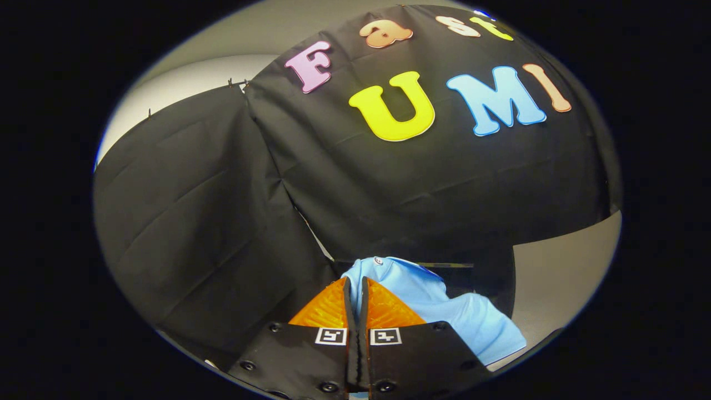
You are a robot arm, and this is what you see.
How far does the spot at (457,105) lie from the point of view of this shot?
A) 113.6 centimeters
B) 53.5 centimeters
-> B
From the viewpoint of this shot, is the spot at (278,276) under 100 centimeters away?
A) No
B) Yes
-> B
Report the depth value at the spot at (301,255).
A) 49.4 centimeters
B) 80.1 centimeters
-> B
